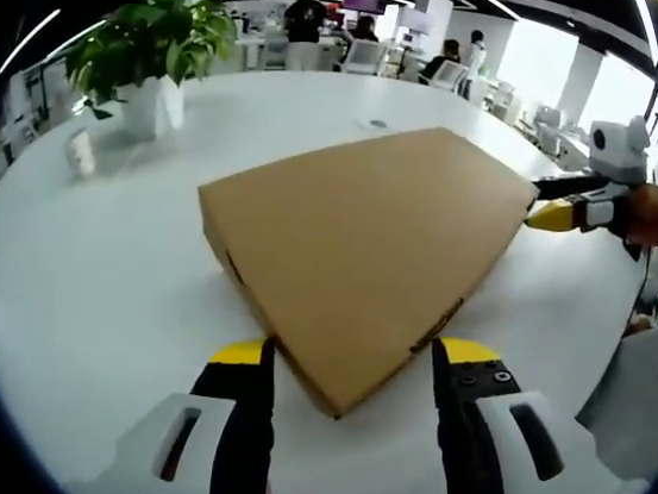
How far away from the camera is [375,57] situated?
215.6 centimetres

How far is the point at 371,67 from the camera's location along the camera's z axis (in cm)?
225.3

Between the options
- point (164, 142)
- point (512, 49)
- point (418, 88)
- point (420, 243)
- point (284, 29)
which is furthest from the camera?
point (512, 49)

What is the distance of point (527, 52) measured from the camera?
105.96 inches

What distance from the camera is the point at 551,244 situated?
0.292 m

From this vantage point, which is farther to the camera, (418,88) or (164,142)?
(418,88)

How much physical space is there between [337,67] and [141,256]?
2.823 m

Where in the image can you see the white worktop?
(110, 268)

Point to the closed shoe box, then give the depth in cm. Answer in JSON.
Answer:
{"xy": [365, 244], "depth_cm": 13.2}

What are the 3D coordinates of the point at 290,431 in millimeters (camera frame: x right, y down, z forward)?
(-30, 128, 140)

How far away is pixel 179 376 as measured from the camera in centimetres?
15.2

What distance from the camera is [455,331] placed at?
19.9 centimetres

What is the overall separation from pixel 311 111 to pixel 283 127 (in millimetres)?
115

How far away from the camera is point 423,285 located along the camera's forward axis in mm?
118

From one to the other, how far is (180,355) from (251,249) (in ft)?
0.409

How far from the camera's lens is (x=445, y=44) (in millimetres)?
1990

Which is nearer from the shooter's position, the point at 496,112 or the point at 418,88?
the point at 418,88

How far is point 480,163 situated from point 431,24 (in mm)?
4281

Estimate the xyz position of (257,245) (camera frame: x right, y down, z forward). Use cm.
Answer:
(-3.6, 0.0, 12.5)
